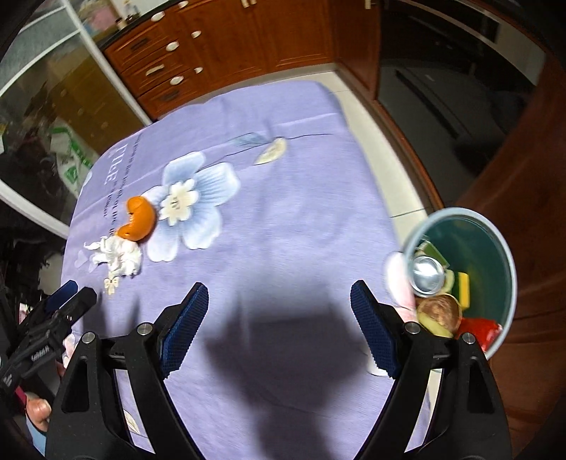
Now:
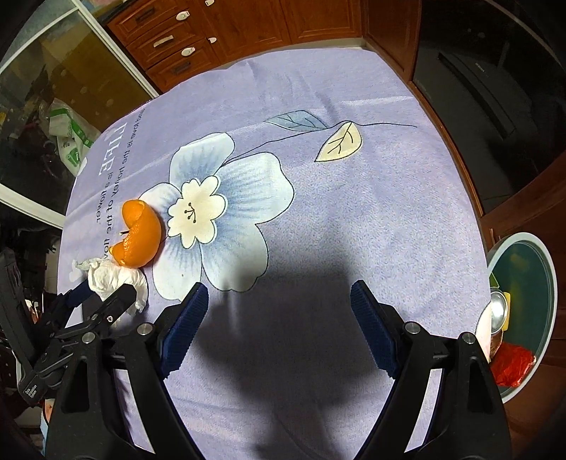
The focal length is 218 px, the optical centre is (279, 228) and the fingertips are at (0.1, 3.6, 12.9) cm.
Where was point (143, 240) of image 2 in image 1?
[143, 219]
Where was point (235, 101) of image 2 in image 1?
[208, 128]
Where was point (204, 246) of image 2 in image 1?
[183, 222]
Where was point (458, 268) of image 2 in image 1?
[357, 224]
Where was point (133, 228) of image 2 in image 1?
[135, 213]
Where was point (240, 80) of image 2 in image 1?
[212, 112]
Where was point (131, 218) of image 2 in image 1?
[134, 207]
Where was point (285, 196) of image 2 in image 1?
[235, 188]
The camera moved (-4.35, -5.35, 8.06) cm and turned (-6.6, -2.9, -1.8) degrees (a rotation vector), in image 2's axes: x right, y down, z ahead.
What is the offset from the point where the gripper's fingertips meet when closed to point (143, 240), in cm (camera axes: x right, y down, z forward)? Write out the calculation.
Same point in image 1: (143, 219)
Lens distortion: too large to triangulate
Depth ≈ 15.8 cm
Right of the camera ≈ -11.5 cm
Down from the camera ≈ 1.0 cm
Offset = (right, down, depth) - fingertips = (-11.5, 1.0, 15.8) - (0.1, 3.6, 12.9) = (-11.6, -2.6, 2.9) cm
Between the fingers? no
